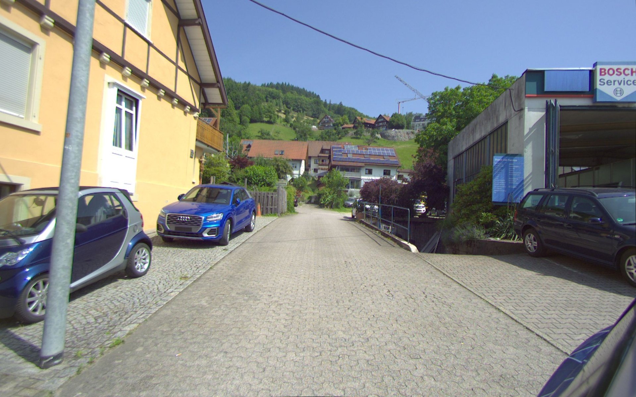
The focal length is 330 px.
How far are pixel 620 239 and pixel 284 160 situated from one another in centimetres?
6278

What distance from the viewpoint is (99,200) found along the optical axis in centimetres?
528

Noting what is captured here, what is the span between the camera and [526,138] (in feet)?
34.1

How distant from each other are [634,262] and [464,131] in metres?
13.0

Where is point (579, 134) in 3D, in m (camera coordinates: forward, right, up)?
(15.17, 12.28, 2.66)

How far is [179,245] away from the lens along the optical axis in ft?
27.3

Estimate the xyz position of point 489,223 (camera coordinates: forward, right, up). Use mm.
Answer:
(10688, 5719, -911)

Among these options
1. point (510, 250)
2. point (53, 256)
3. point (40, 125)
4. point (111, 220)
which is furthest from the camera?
point (510, 250)

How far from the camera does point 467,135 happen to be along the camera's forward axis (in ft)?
54.5

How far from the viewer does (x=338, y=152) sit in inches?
2884

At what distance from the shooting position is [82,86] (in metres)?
3.04

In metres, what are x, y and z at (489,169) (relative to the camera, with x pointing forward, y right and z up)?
(11.19, 5.97, 0.82)

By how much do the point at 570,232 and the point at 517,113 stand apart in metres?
6.13

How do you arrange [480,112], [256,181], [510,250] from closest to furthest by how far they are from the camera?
[510,250]
[480,112]
[256,181]

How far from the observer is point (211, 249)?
7945mm

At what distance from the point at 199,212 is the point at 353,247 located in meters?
4.01

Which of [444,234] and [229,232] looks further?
[444,234]

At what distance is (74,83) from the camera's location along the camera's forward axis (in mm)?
2974

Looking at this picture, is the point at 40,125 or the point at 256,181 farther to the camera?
the point at 256,181

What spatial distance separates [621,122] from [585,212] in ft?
32.9

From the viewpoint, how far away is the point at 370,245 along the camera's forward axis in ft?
30.0

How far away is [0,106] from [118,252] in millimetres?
3715

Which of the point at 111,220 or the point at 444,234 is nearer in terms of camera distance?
the point at 111,220
